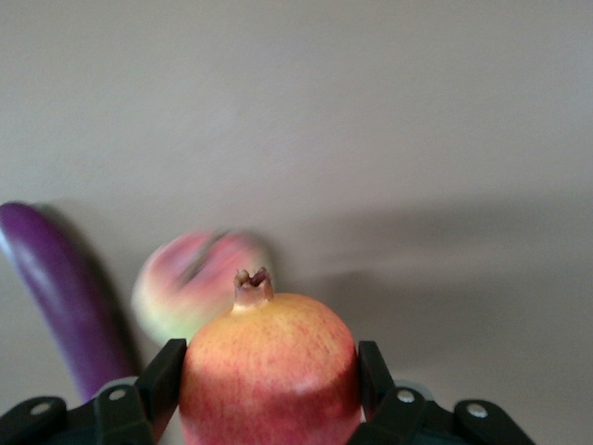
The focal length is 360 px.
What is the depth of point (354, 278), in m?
0.261
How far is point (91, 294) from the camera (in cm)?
26.7
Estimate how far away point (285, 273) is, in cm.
26.6
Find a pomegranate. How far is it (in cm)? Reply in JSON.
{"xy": [271, 373], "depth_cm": 12.1}
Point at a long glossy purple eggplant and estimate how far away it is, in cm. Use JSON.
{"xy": [65, 287], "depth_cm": 25.7}
